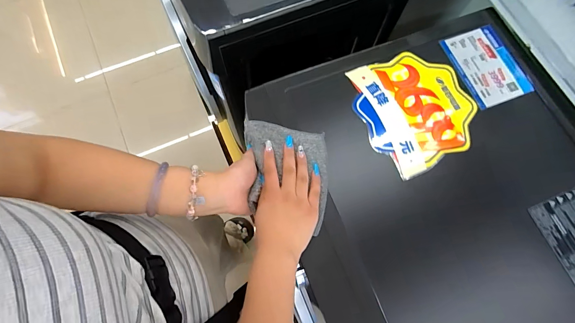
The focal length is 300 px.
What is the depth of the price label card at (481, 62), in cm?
52.7
